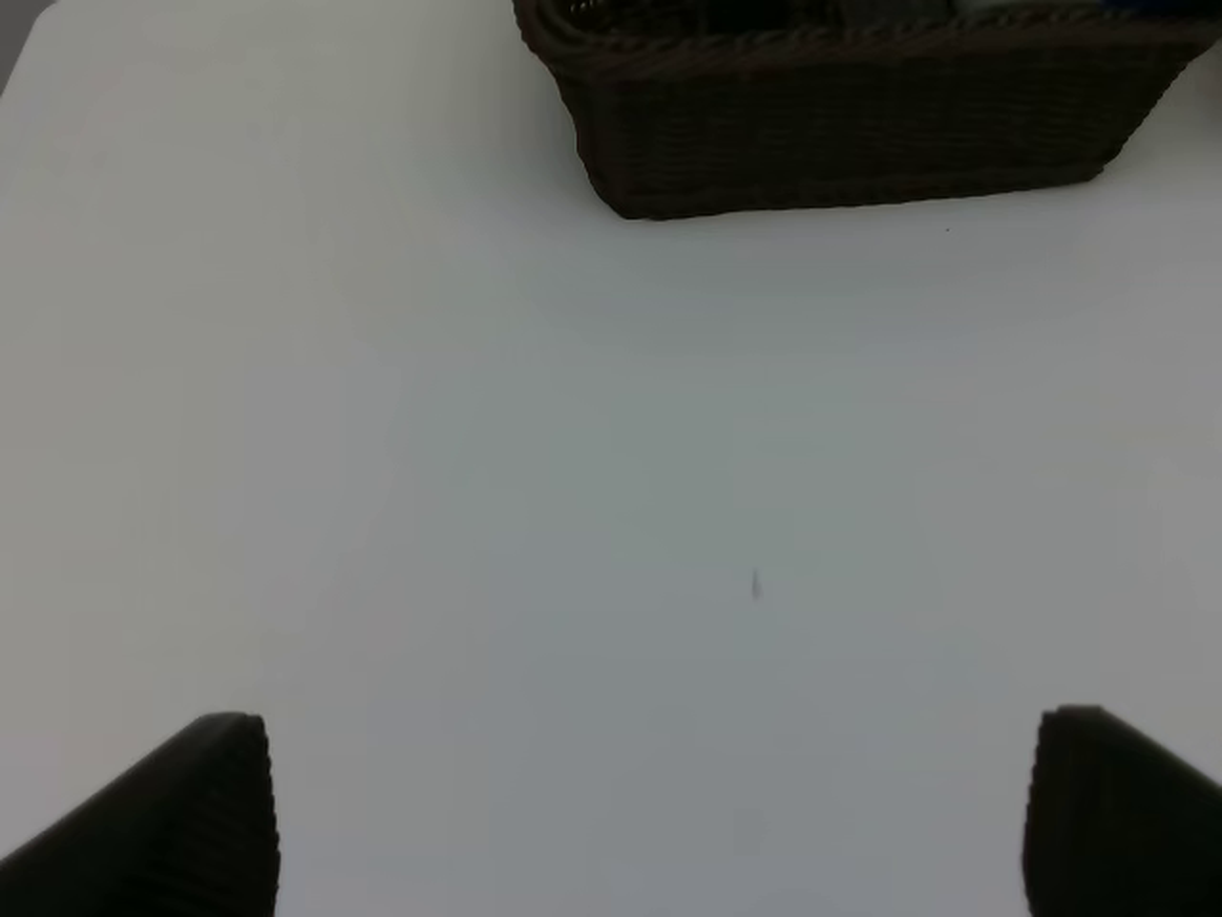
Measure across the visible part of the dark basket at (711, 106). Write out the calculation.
Real size ≈ 23.9 cm
Opposite edges: (569, 109), (1148, 109)
Apparent size = 1148 − 569 = 579 px
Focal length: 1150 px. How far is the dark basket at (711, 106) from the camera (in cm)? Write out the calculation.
Distance = focal length × real size / apparent size = 1150 × 23.9 / 579 = 47.5 cm
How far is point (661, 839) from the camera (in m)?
0.370
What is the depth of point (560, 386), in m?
0.472
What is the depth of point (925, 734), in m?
0.390
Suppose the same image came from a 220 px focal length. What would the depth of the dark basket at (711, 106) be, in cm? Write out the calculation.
Distance = focal length × real size / apparent size = 220 × 23.9 / 579 = 9.1 cm
